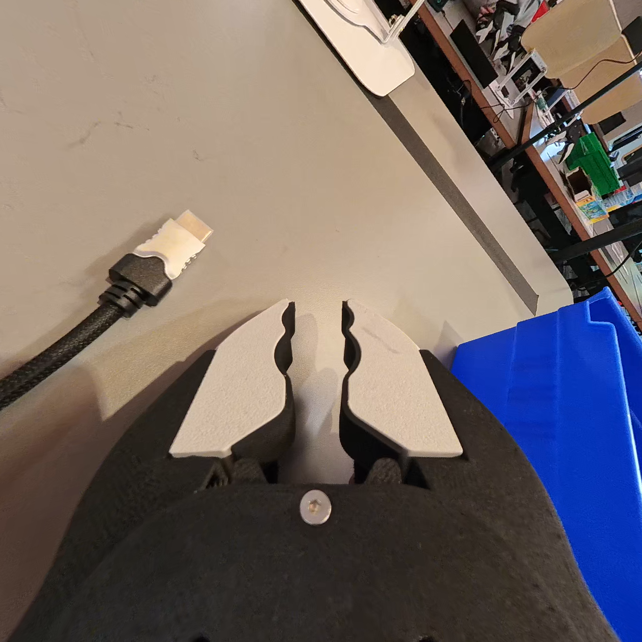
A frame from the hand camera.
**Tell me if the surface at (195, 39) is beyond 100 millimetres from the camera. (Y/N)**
Y.

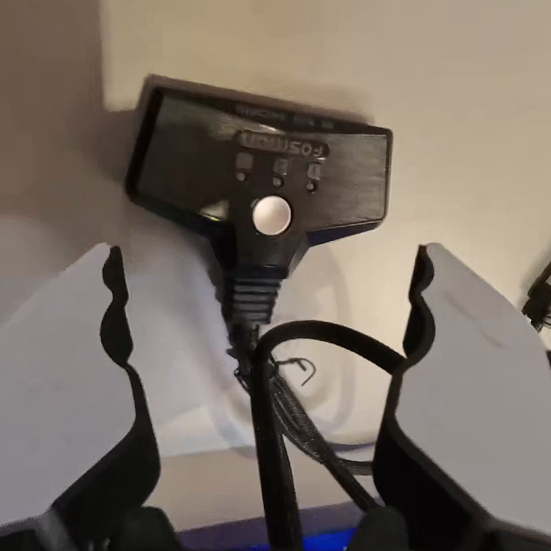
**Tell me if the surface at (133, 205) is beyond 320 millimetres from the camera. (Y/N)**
N.

